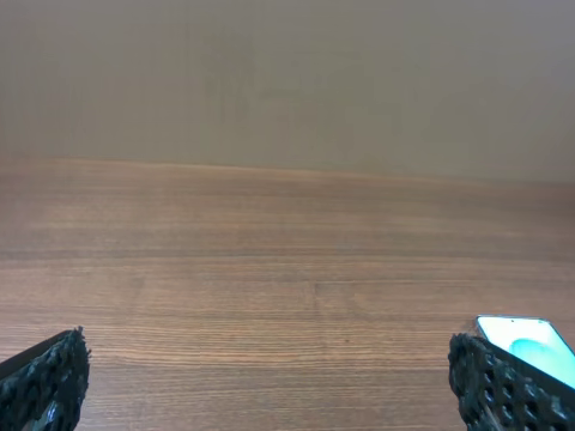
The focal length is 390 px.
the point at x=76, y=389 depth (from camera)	0.09 m
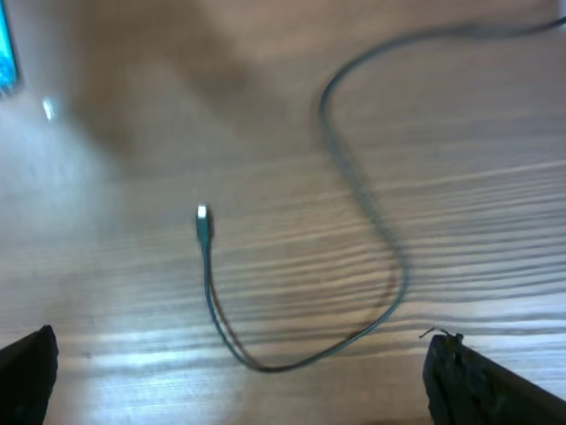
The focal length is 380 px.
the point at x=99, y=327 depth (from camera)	0.36 m
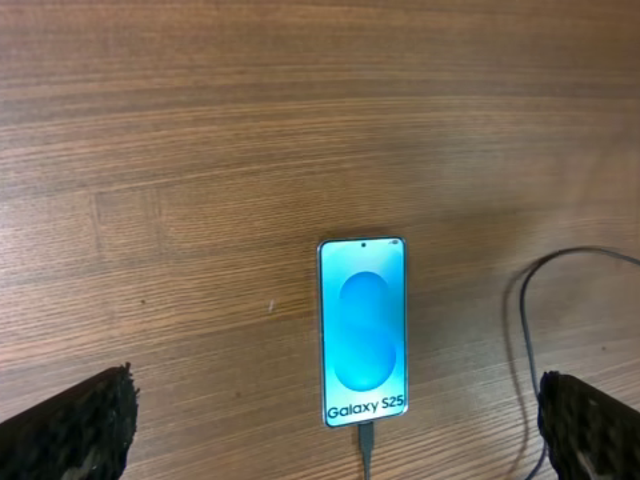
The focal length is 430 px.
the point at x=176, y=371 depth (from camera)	0.30 m
